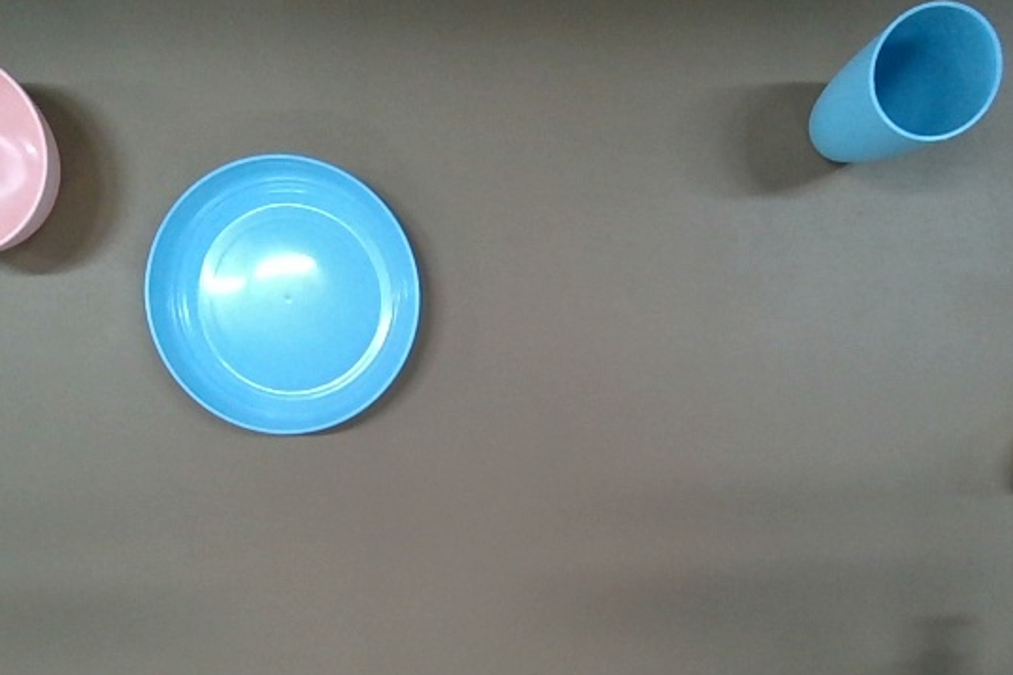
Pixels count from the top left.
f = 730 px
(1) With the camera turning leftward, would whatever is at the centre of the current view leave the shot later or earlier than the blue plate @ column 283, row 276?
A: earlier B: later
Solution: A: earlier
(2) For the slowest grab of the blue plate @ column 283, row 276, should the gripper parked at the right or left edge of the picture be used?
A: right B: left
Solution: A: right
